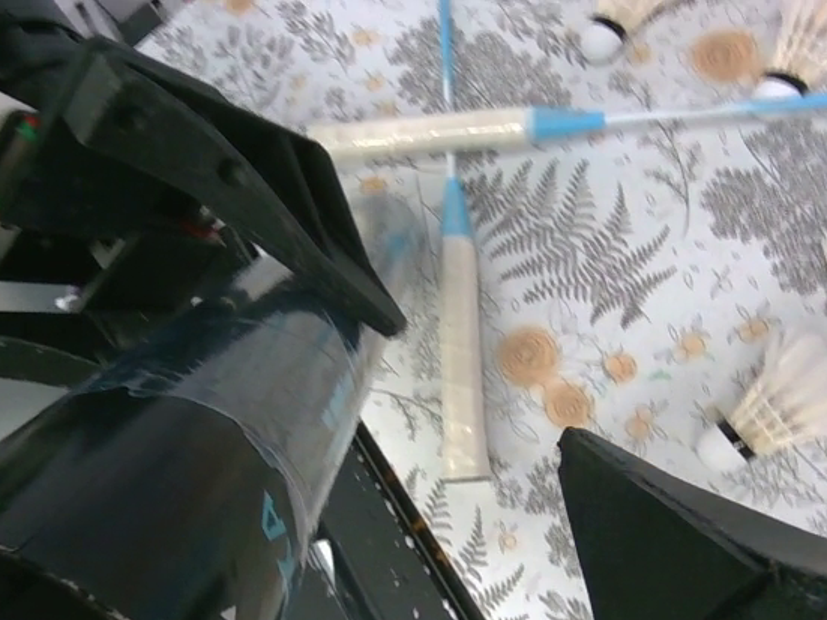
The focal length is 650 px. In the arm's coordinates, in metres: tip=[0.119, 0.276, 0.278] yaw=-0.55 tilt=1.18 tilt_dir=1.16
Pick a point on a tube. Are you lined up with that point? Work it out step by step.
Tube: at (171, 464)
Where the gripper would land if lowered straight down: (527, 511)
Offset right in the image ≈ -0.016 m
Offset up in the image ≈ -0.010 m (as if seen from straight overhead; perspective puts the point's pixel above the landing spot)
Image right, in the arm's axes = (cos(yaw), sin(yaw)) = (cos(-0.55), sin(-0.55)) = (0.853, -0.523)
Image up, in the arm's axes = (-sin(yaw), cos(yaw)) = (0.523, 0.853)
Move = offset right * image right + offset up * image up = -0.016 * (0.853, -0.523) + (-0.010) * (0.523, 0.853) = (-0.019, 0.000) m
New position = tip + move = (0.119, 0.276) + (-0.019, 0.000) = (0.100, 0.276) m
Distance to move = sqrt((-0.019)^2 + 0.000^2) = 0.019 m
Lined up (within 0.02 m)? 0.019 < 0.02, so yes
